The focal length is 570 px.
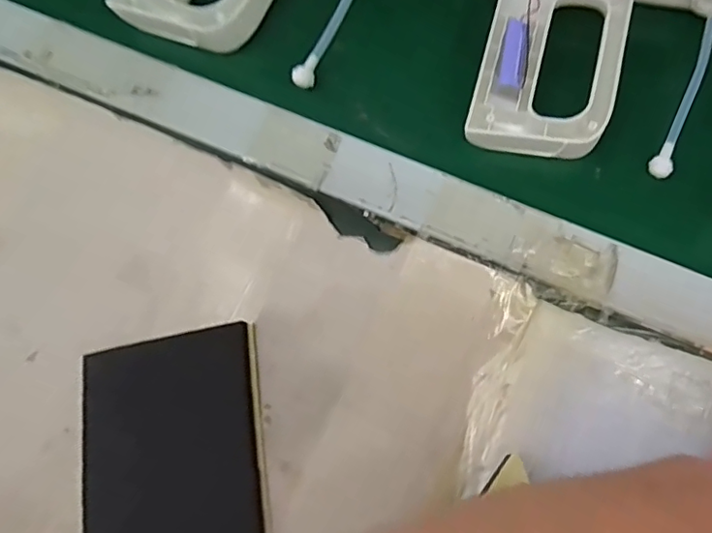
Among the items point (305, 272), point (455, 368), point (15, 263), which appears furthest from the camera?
point (15, 263)

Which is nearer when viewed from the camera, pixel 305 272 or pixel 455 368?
pixel 455 368

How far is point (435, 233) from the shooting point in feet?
1.135

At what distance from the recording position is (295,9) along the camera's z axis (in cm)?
41.6

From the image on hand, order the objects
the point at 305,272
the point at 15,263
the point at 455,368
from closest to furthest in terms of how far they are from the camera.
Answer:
the point at 455,368 < the point at 305,272 < the point at 15,263

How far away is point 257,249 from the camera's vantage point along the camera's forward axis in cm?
37.1

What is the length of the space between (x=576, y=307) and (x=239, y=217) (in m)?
0.215

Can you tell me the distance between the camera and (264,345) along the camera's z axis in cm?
35.1

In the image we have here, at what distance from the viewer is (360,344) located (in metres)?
0.343

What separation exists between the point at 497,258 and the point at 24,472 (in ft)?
0.936

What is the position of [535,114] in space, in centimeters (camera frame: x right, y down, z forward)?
(11.2, -9.4, 33.0)

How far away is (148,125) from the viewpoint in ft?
1.346

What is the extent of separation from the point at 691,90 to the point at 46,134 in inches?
16.46

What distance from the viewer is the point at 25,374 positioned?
382mm

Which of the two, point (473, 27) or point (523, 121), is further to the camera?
point (473, 27)

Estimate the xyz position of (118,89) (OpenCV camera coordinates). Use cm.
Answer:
(-15.2, -12.0, 40.7)

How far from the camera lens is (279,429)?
330 millimetres

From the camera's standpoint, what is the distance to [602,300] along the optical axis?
31.5 centimetres

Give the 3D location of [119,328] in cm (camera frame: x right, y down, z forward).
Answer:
(-13.9, 3.5, 39.1)

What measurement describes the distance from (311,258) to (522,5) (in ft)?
0.694

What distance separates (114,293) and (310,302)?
12.7 centimetres

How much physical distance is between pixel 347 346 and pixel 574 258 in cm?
14.4

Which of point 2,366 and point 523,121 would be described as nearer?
point 523,121
